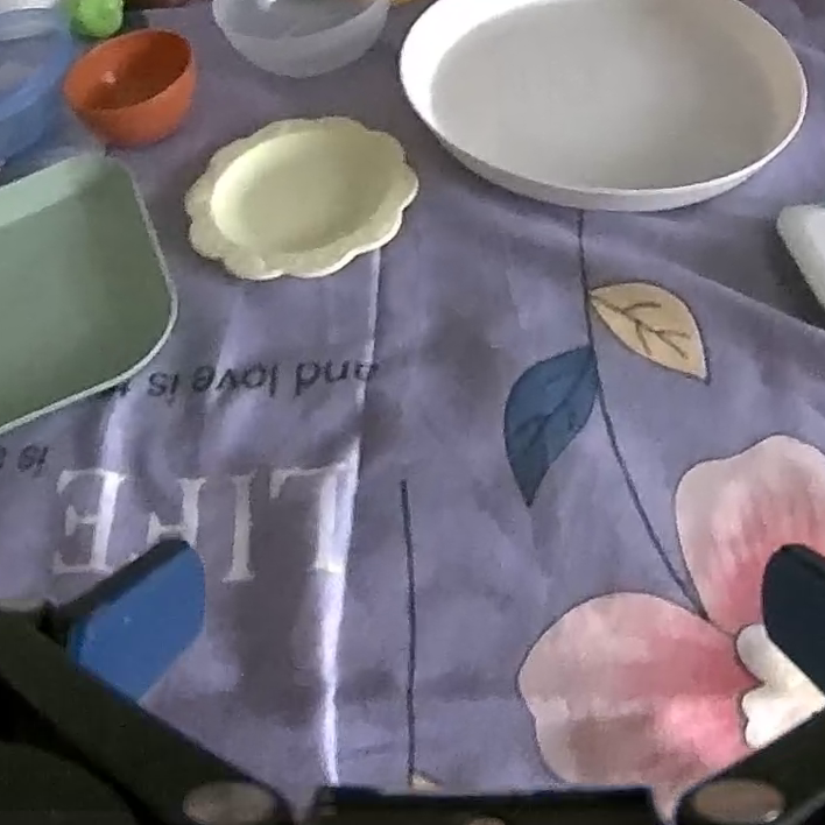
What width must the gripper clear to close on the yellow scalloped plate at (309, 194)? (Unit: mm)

Looks like 100 millimetres.

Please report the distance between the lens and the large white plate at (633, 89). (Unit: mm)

Approximately 400 millimetres.

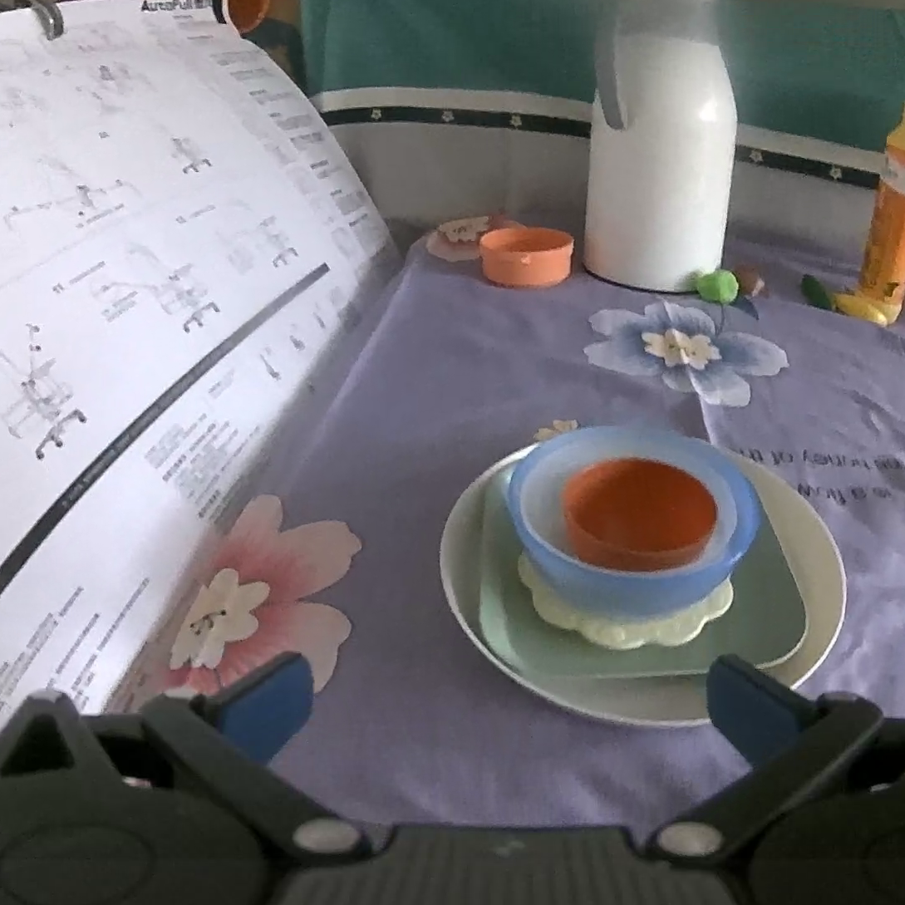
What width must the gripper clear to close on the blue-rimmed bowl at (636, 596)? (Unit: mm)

Looks like 100 millimetres.

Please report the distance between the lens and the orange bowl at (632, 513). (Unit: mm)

Approximately 272 millimetres.

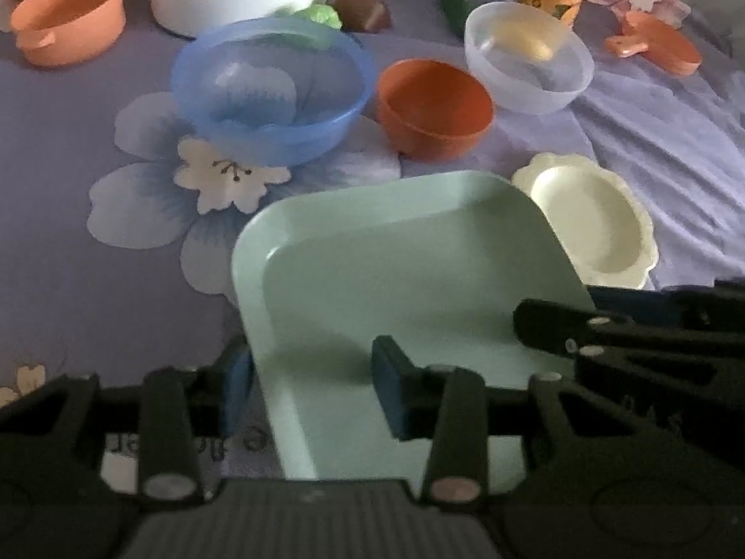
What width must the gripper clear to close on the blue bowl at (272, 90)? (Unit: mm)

Looks like 101 millimetres.

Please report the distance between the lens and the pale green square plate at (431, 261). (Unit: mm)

Approximately 189 millimetres.

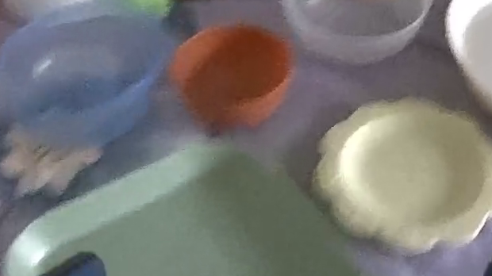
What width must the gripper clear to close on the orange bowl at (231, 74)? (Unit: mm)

Looks like 65 millimetres.

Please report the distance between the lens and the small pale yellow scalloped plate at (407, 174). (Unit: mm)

Approximately 303 millimetres.

